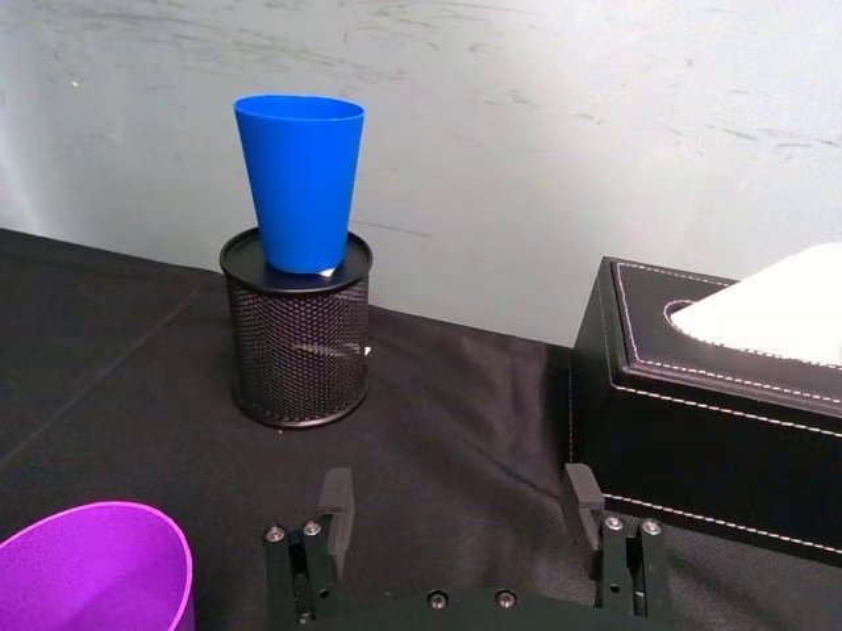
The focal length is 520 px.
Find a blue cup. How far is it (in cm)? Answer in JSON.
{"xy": [301, 182], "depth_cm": 23.9}
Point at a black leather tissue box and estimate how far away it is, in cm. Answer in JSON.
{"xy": [711, 406], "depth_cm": 23.2}
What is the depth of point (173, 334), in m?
0.38
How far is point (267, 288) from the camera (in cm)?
25.8
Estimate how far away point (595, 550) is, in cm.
13.3
